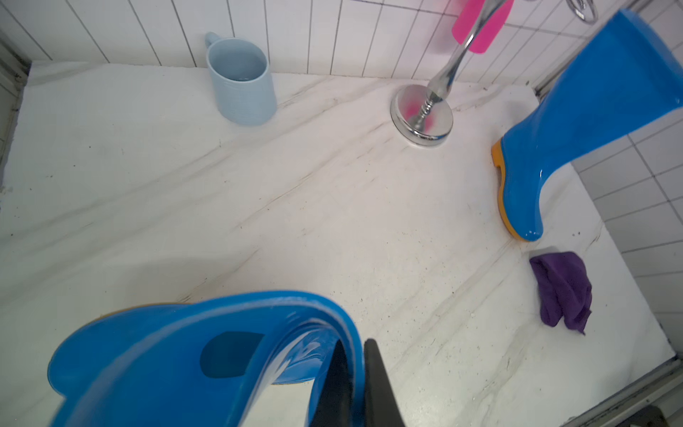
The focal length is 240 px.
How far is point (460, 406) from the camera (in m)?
0.360
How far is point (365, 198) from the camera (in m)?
0.441
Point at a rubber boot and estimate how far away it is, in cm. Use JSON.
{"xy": [620, 86], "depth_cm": 35.2}
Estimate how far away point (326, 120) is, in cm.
47.7
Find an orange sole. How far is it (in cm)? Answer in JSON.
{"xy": [496, 152], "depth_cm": 54.2}
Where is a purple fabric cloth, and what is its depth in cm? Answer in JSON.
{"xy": [565, 286], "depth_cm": 42.8}
